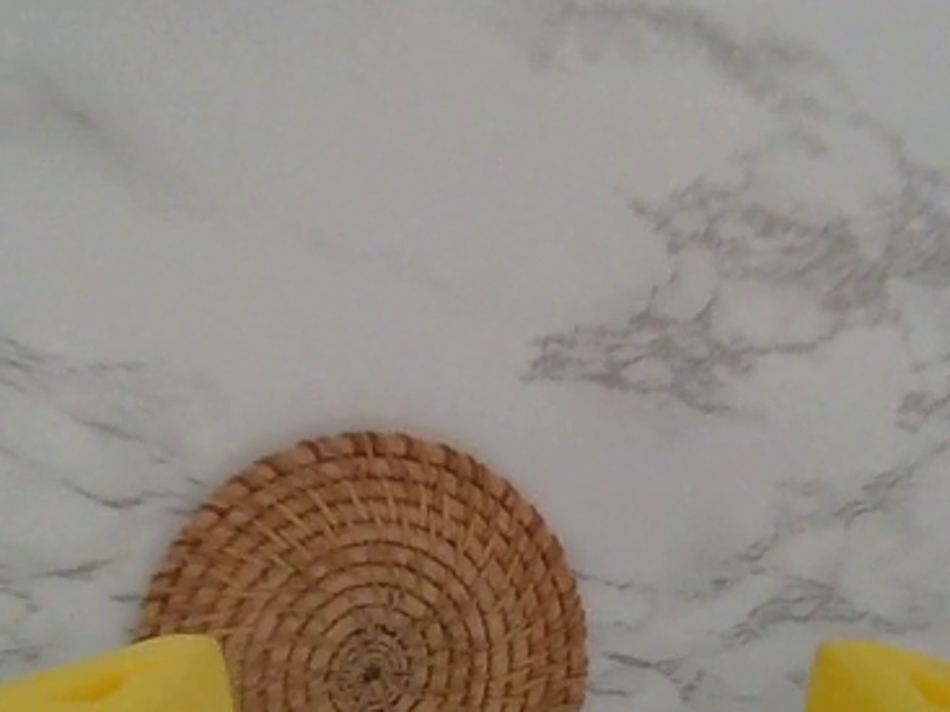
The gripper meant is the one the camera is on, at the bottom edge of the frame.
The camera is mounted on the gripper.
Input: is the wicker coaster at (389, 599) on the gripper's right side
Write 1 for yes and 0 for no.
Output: 0
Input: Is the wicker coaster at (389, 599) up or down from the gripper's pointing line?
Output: The gripper should go down.
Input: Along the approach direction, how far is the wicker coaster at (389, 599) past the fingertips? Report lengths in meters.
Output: Still 0.113 m.
